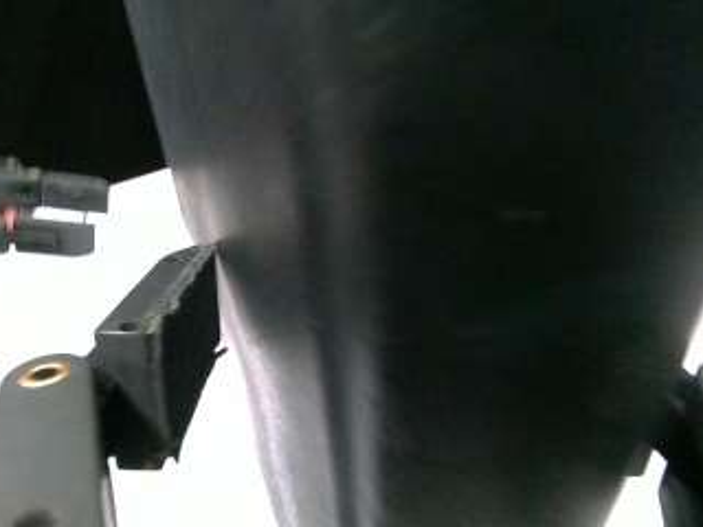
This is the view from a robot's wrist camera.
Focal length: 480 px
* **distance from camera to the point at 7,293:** 345 mm.
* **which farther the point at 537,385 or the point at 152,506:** The point at 152,506.
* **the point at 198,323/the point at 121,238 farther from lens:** The point at 121,238.
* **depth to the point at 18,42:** 786 mm.
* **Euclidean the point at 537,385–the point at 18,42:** 1024 mm.
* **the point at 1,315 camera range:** 324 mm.
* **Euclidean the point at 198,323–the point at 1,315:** 326 mm.
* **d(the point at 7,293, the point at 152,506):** 237 mm.
